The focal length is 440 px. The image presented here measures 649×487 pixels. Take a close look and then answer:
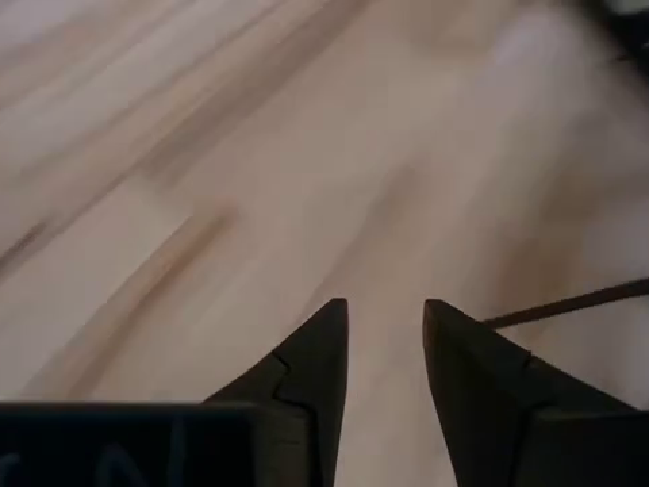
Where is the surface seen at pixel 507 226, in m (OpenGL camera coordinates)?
(0.160, 0.015, -0.374)

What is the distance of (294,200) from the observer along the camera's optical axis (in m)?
0.303

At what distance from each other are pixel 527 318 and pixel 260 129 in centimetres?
22.6

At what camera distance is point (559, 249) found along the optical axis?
0.391 m

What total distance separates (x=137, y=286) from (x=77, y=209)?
0.178 ft

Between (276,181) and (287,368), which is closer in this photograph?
(287,368)

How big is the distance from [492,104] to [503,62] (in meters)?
0.059

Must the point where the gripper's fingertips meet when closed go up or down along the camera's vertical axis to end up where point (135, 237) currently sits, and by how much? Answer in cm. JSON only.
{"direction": "up", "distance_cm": 2.4}

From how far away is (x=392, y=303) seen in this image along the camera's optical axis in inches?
12.25

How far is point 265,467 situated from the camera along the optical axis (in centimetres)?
3.8

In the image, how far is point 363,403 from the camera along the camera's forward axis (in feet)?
0.929

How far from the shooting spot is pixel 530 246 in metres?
0.379

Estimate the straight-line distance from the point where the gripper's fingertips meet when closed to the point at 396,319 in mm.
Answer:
206

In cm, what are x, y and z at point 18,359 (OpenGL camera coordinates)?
(-15.2, -5.7, -22.3)

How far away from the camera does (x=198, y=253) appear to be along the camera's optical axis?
270 mm

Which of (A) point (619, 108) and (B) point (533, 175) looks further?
(A) point (619, 108)

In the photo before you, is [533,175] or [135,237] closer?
[135,237]

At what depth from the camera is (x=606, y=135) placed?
1.539 ft

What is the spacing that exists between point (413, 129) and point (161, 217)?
21.2 centimetres

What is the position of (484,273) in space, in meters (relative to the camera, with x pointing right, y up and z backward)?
(0.131, -0.025, -0.350)

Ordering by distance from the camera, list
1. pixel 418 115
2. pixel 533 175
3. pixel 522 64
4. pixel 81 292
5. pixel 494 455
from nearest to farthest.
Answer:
pixel 494 455 < pixel 81 292 < pixel 418 115 < pixel 533 175 < pixel 522 64

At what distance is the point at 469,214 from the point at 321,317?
0.298m

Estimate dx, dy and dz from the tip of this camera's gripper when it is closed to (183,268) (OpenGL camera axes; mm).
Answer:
(-99, 5, -155)

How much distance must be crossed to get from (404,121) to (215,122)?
0.510 feet

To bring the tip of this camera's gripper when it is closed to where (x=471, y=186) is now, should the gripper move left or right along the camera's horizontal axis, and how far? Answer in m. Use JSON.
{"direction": "right", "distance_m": 0.110}

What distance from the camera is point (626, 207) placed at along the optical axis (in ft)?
1.468

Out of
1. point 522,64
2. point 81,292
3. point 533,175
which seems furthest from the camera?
point 522,64
